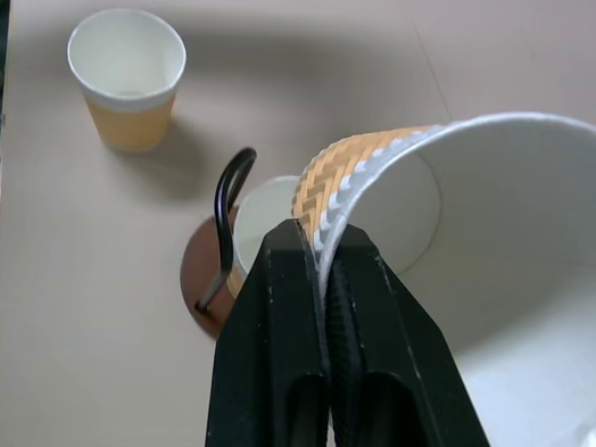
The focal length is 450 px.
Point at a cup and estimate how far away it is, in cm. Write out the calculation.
Location: (125, 52)
Opposite edges: (108, 10), (162, 138)
Size in the image = √((162 - 108)² + (138 - 10)²) = 139 px
Actual size ≈ 10.0 cm
Distance from the camera = focal length · actual size / size in the image = 450 · 10.0 / 139 = 32.4 cm
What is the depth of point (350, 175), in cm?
8.0
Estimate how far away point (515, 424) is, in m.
0.10
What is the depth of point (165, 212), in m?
0.35
